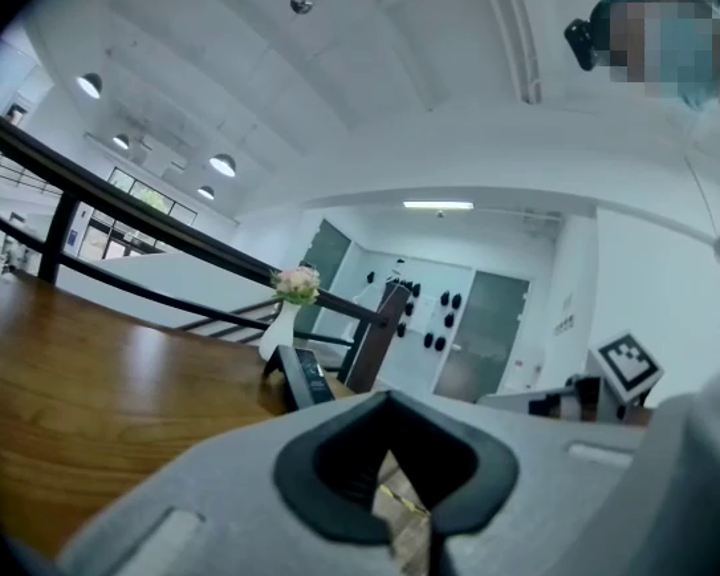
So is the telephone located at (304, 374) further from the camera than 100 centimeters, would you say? Nope
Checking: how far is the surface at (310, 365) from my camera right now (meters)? 0.58 meters
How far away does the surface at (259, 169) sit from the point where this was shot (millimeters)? 4705 millimeters
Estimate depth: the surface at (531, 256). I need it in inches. 111 inches
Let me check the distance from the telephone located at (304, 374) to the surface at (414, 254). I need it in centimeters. 404 centimeters
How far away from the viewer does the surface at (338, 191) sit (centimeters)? 275 centimeters
